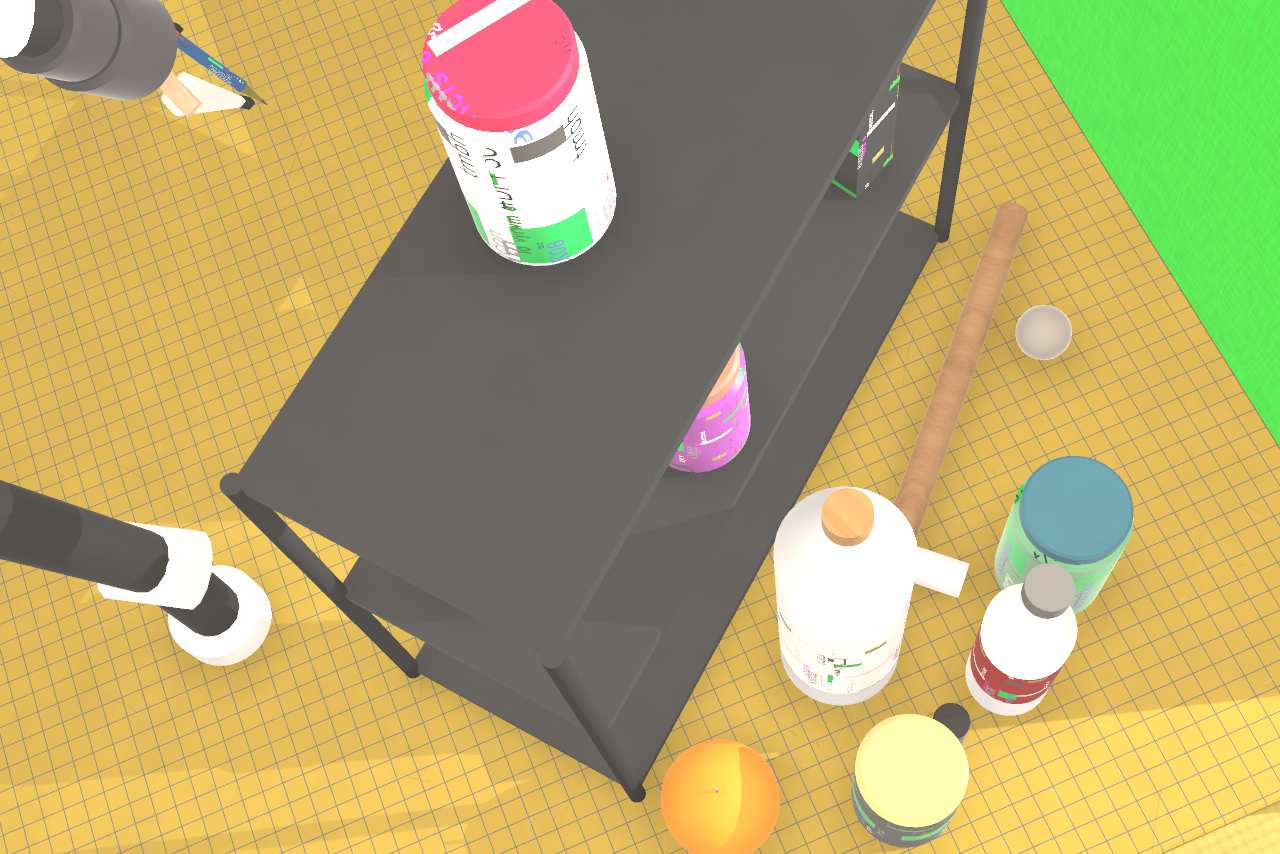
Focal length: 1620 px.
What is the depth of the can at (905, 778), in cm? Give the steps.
True size ~ 7.2 cm
Edges: (857, 755), (958, 805)
Apparent size = sqrt((958 - 857)**2 + (805 - 755)**2) = 113 px
Depth = focal length * true size / apparent size = 1620 * 7.2 / 113 = 103.2 cm
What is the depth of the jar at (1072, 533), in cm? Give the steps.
True size ~ 7.8 cm
Edges: (1010, 511), (1122, 551)
Apparent size = sqrt((1122 - 1010)**2 + (551 - 511)**2) = 119 px
Depth = focal length * true size / apparent size = 1620 * 7.8 / 119 = 106.2 cm
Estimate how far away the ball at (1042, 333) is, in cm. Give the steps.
True size ~ 4.1 cm
Edges: (1024, 352), (1063, 313)
Apparent size = sqrt((1063 - 1024)**2 + (352 - 313)**2) = 55 px
Depth = focal length * true size / apparent size = 1620 * 4.1 / 55 = 120.8 cm
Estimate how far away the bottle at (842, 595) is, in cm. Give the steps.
True size ~ 8.4 cm
Edges: (775, 582), (908, 608)
Apparent size = sqrt((908 - 775)**2 + (608 - 582)**2) = 136 px
Depth = focal length * true size / apparent size = 1620 * 8.4 / 136 = 100.1 cm
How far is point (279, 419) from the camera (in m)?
0.857
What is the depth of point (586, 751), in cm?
118.6
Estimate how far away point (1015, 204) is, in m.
1.302
